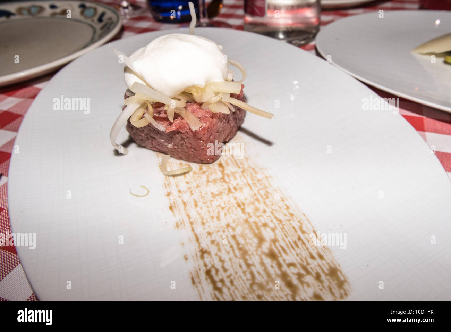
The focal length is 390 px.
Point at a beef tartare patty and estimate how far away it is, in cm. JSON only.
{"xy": [185, 136], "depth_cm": 27.5}
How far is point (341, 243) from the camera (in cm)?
22.9
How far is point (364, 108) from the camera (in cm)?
30.0
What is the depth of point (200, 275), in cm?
22.1
